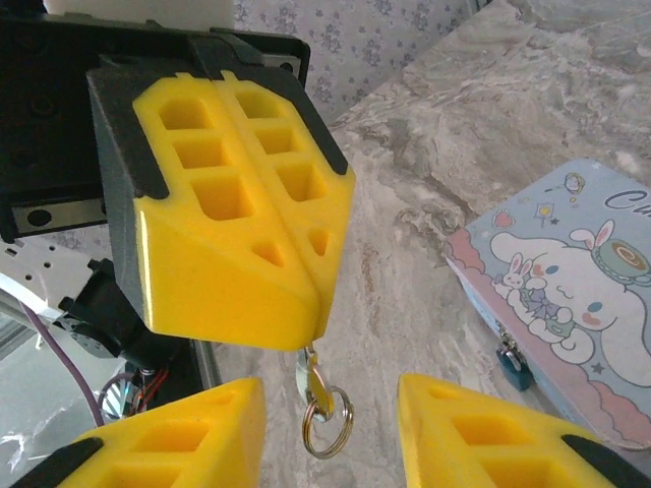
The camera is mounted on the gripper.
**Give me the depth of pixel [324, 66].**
68.8 centimetres

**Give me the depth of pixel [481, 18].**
67.8 centimetres

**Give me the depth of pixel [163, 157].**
7.7 centimetres

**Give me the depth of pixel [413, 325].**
36.2 centimetres

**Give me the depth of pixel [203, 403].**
7.7 centimetres

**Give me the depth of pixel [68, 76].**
9.9 centimetres

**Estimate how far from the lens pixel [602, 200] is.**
26.5 centimetres

